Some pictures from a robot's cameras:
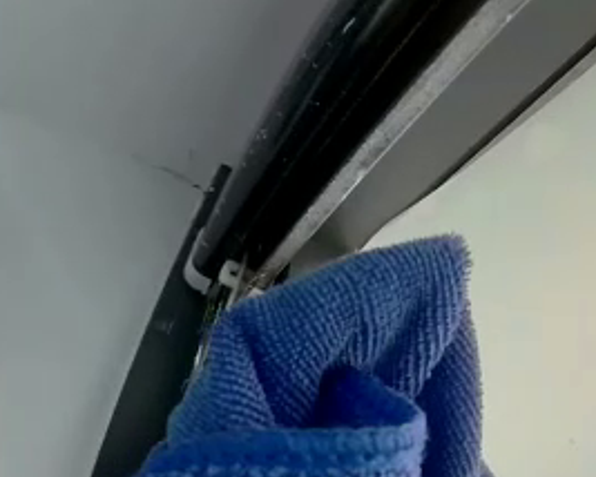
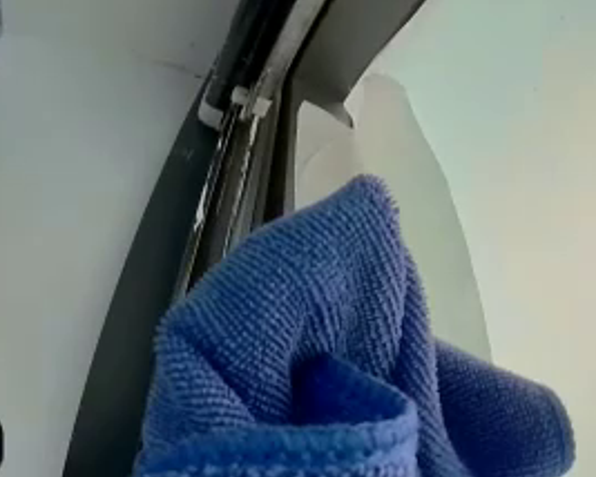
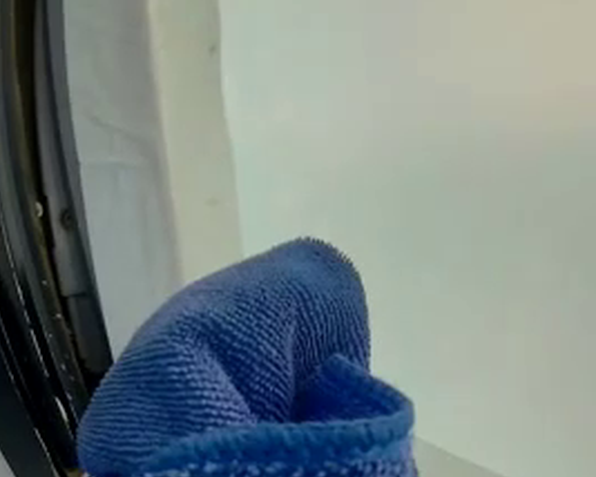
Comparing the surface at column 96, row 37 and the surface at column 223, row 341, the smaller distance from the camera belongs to the surface at column 223, row 341.
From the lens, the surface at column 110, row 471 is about 6 cm away.
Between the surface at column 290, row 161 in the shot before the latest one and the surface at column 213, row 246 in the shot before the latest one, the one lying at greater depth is the surface at column 290, row 161 in the shot before the latest one.
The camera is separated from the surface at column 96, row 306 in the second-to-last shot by 19 cm.
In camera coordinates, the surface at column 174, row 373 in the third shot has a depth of 7 cm.
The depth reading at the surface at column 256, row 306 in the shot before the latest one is 7 cm.
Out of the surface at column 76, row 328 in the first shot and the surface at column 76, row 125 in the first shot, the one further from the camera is the surface at column 76, row 125 in the first shot.
